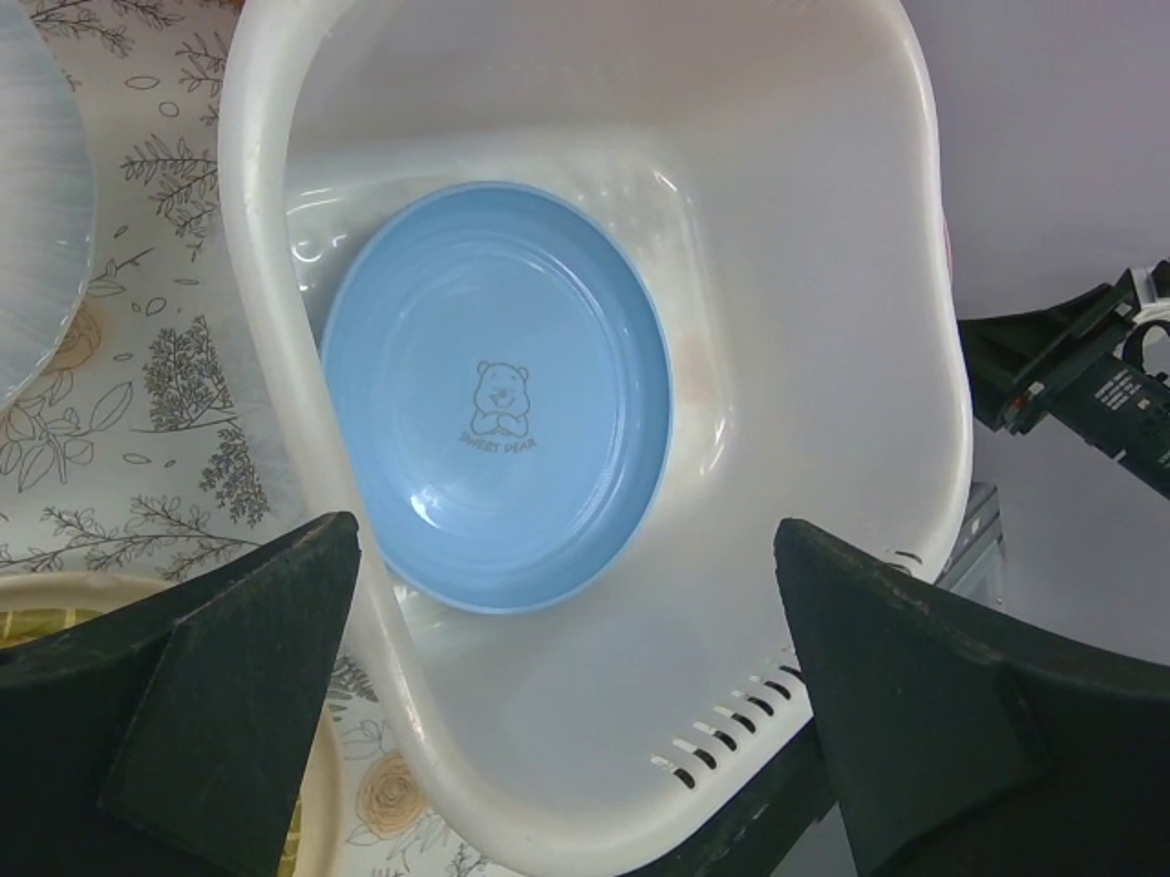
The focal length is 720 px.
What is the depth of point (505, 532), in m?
0.35
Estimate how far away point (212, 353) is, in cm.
27.6
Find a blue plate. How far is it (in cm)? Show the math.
Position in the image: (494, 351)
Opposite edges: (440, 191), (571, 594)
Apparent size = √((571 − 440)² + (594 − 191)²) = 424 px
Real size ≈ 20.1 cm
Depth = focal length × real size ÷ apparent size = 720 × 20.1 ÷ 424 = 34.1 cm
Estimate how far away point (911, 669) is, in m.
0.09
